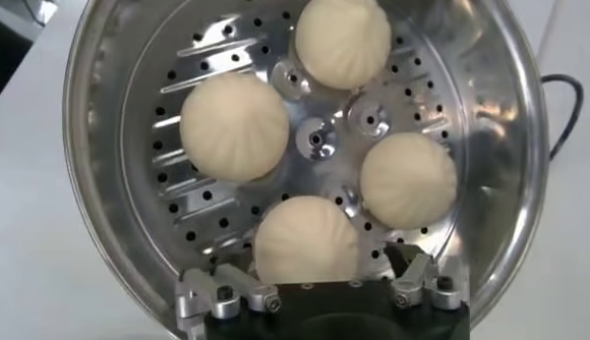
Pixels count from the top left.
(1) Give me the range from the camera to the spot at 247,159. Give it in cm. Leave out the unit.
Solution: 21.6
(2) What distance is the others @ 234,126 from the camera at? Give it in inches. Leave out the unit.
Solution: 8.2
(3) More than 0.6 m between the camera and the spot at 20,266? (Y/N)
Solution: N
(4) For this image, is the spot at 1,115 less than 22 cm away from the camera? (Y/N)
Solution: N
